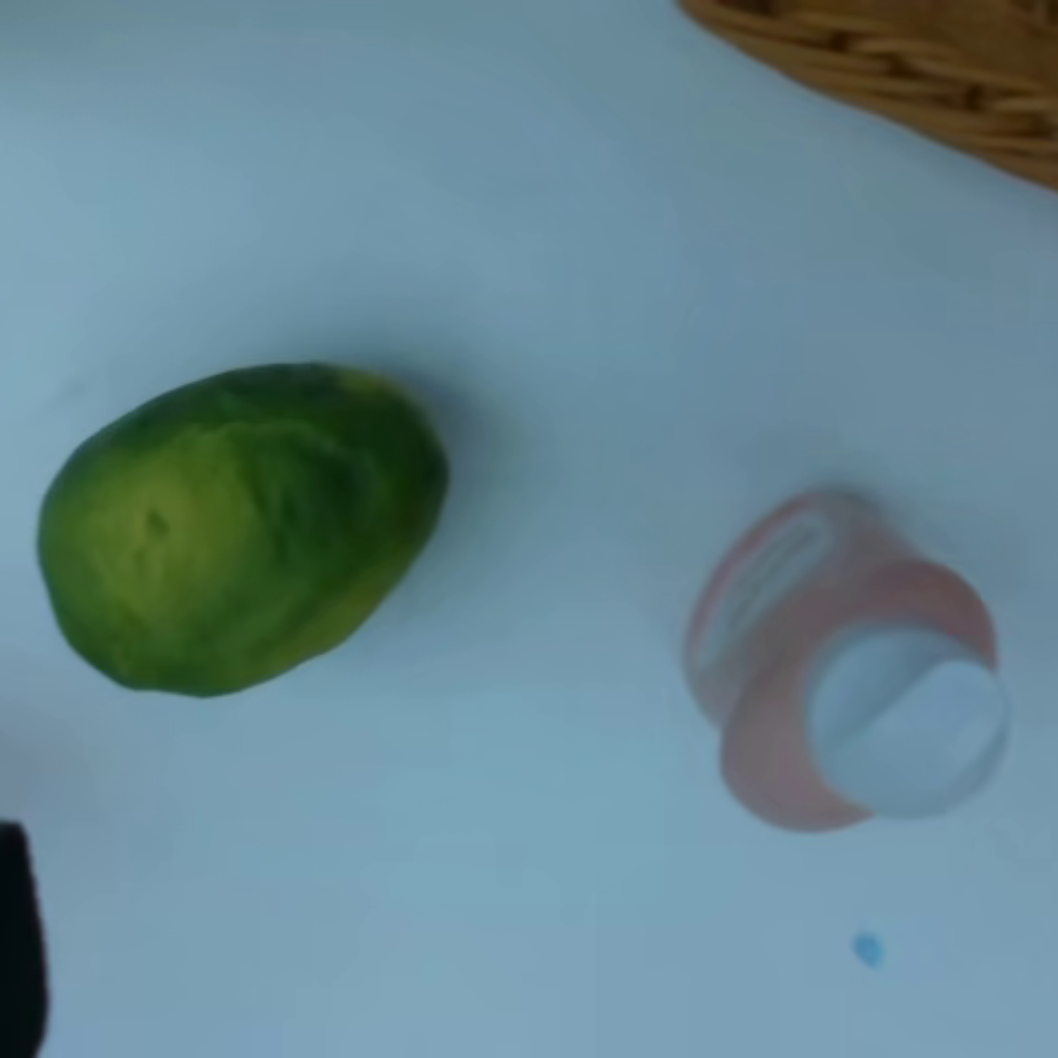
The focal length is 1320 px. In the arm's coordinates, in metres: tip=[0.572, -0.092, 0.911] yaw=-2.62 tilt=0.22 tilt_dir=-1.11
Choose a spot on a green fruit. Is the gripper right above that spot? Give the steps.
Green fruit: at (234, 532)
Where the gripper would land: (528, 542)
Gap right in the image ~ -0.055 m
Gap up in the image ~ 0.011 m
Image right, in the arm's axes = (cos(yaw), sin(yaw)) = (cos(-2.62), sin(-2.62)) = (-0.867, -0.498)
Image up, in the arm's axes = (-sin(yaw), cos(yaw)) = (0.498, -0.867)
Move = gap right * image right + gap up * image up = -0.055 * (-0.867, -0.498) + 0.011 * (0.498, -0.867) = (0.053, 0.018) m
New position = tip + move = (0.572, -0.092) + (0.053, 0.018) = (0.625, -0.074) m
Length of the move = sqrt(0.053**2 + 0.018**2) = 0.056 m
Lined up (within 0.02 m)? 0.056 >= 0.02, so no
